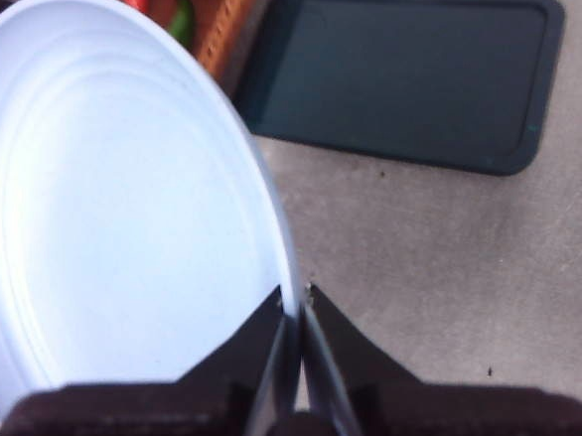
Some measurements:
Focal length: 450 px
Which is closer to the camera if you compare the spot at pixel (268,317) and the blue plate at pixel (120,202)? The spot at pixel (268,317)
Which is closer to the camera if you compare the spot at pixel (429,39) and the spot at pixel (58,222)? The spot at pixel (58,222)
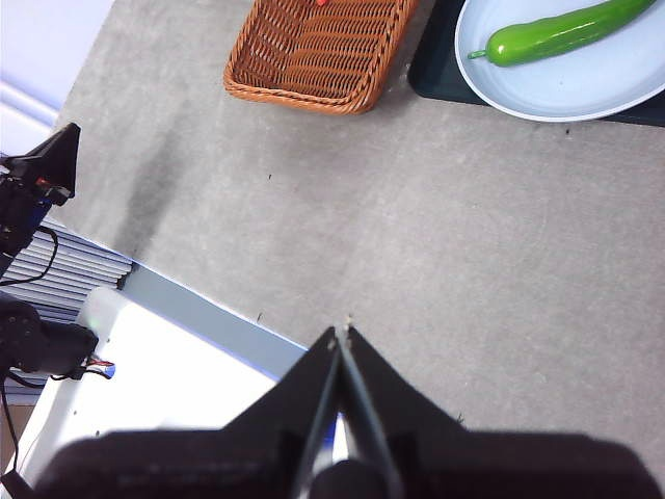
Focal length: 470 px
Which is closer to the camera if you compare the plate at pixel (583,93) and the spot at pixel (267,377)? The plate at pixel (583,93)
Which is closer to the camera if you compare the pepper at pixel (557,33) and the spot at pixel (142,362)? The pepper at pixel (557,33)
